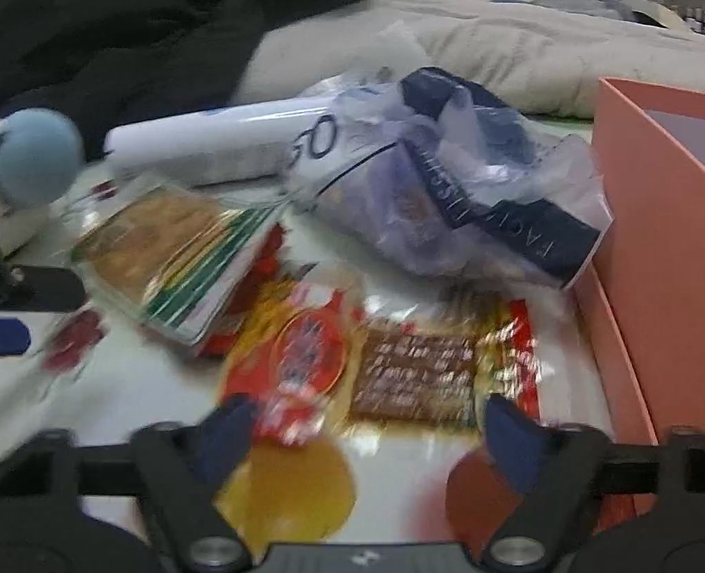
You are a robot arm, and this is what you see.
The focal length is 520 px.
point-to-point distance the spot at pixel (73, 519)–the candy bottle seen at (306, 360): Not found
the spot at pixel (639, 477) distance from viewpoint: 77 mm
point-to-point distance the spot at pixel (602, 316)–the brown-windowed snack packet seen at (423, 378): 88 mm
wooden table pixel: No wooden table in this image
